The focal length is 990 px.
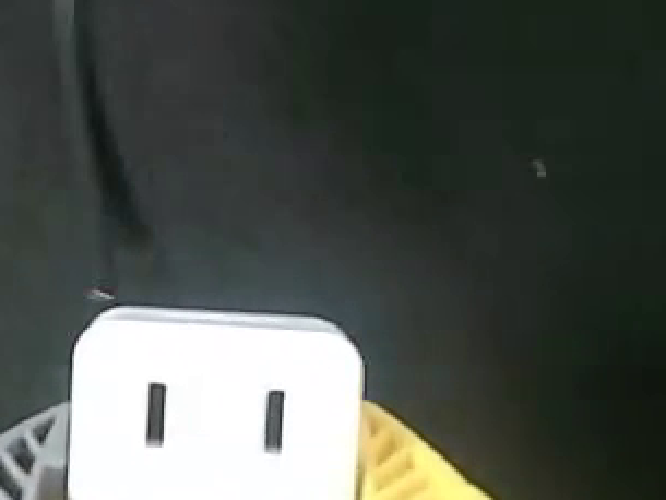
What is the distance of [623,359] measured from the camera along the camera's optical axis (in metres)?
0.235

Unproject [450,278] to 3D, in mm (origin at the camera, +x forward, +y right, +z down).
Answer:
(231, 26, 6)

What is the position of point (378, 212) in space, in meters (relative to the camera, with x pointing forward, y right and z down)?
(0.229, 0.010, -0.008)

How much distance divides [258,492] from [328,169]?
0.394 ft

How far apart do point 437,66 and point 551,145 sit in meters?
0.030

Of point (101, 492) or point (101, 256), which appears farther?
point (101, 256)

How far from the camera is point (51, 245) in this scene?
0.224 m

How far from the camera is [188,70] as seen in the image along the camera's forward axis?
0.224m

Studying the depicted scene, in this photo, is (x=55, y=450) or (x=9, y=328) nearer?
(x=55, y=450)

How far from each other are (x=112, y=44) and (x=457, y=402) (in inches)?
4.44

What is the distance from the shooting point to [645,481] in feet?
0.778

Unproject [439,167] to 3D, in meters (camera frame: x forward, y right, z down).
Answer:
(0.229, 0.023, -0.018)

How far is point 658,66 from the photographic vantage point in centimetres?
23.0

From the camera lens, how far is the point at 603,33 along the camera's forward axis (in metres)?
0.229

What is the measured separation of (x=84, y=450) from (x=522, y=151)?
0.142 meters

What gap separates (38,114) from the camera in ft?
0.728

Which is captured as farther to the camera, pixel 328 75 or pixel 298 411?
pixel 328 75

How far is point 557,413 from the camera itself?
0.235 meters

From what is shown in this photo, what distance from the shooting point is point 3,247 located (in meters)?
0.224

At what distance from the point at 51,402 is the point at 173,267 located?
0.044 metres

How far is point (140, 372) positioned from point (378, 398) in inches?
4.85
